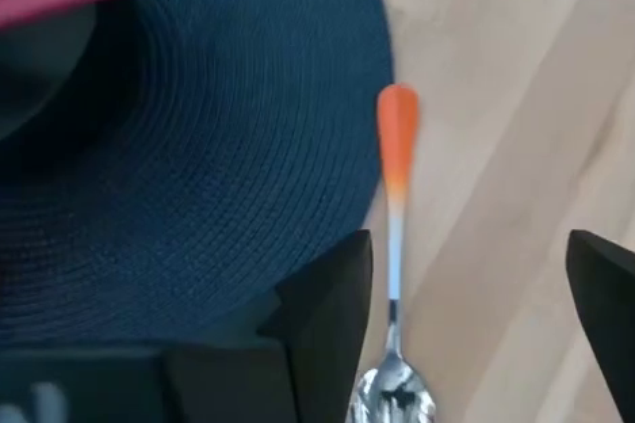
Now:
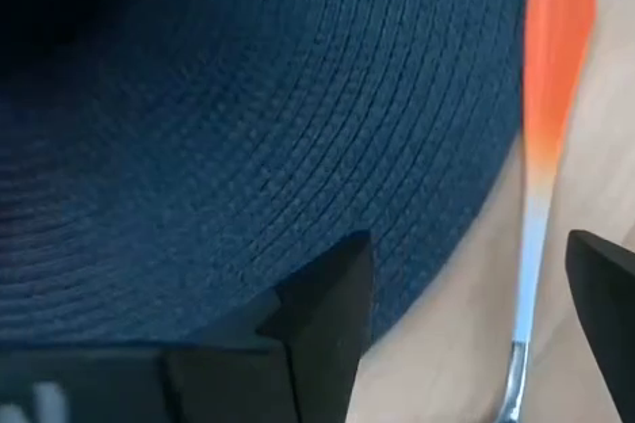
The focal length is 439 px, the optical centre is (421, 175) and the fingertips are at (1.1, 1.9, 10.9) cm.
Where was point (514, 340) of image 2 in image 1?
[390, 298]
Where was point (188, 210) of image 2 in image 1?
[175, 245]
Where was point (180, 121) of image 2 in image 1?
[168, 188]
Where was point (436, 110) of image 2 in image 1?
[331, 167]
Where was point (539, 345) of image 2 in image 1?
[407, 301]
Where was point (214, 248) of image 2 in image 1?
[195, 268]
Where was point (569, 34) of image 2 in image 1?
[403, 117]
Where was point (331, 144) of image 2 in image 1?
[268, 194]
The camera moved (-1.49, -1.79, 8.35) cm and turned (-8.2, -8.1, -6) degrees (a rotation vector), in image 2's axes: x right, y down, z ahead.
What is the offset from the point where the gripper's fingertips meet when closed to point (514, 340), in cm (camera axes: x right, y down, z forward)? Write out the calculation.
Same point in image 1: (390, 298)
Lens distortion: small
With the camera's turn undone = (390, 298) rotated by (8.2, 8.1, 6) degrees = (443, 232)
Parallax in y = 232 − 340 = -108 px
Pixels from centre = 232 − 175 = 57 px
Depth = (focal length × move down − pixels from centre × move ahead) ÷ parallax = (439 × (-1.79) − 57 × 8.35) ÷ (-108) = (-785.81 − 475.95) ÷ (-108) = -1261.76 ÷ (-108) = 11.7 cm
Right of the camera = (x − centre x) × depth ÷ focal length = (514 − 421) × 11.7 ÷ 439 = 2.5 cm
Down from the camera = (y − centre y) × depth ÷ focal length = (340 − 175) × 11.7 ÷ 439 = 4.4 cm
Offset = (right, down, depth) − fingertips = (2.5, 4.4, 11.7) − (1.1, 1.9, 10.9) = (1.4, 2.5, 0.8) cm
Between the fingers? no
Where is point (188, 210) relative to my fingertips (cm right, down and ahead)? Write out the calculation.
Same point in image 1: (175, 245)
Lens distortion: small
With the camera's turn undone = (175, 245) rotated by (8.2, 8.1, 6) degrees = (250, 158)
Parallax in x = 250 − 188 = 62 px
Pixels from centre = 250 − 421 = -171 px
Depth = (focal length × move right − pixels from centre × move ahead) ÷ parallax = (439 × (-1.49) − (-171) × 8.35) ÷ 62 = (-654.11 − (-1427.85)) ÷ 62 = 773.74 ÷ 62 = 12.5 cm
Right of the camera = (x − centre x) × depth ÷ focal length = (188 − 421) × 12.5 ÷ 439 = -6.6 cm
Down from the camera = (y − centre y) × depth ÷ focal length = (210 − 175) × 12.5 ÷ 439 = 1.0 cm
Offset = (right, down, depth) − fingertips = (-6.6, 1.0, 12.5) − (1.1, 1.9, 10.9) = (-7.7, -0.9, 1.6) cm
Between the fingers? no
